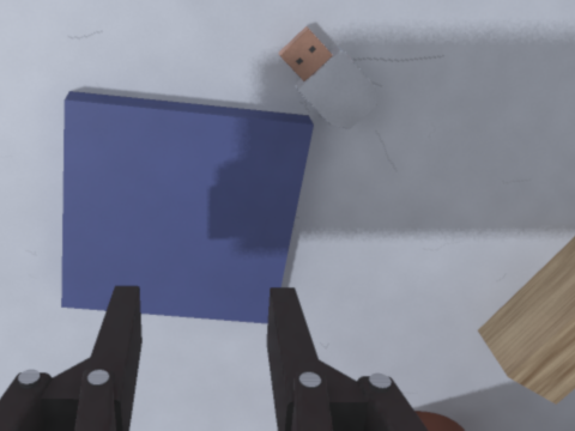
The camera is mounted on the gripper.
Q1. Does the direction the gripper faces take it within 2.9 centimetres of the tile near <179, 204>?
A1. Yes.

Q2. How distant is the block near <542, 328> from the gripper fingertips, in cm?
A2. 13.4

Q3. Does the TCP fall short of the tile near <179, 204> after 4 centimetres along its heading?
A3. Yes.

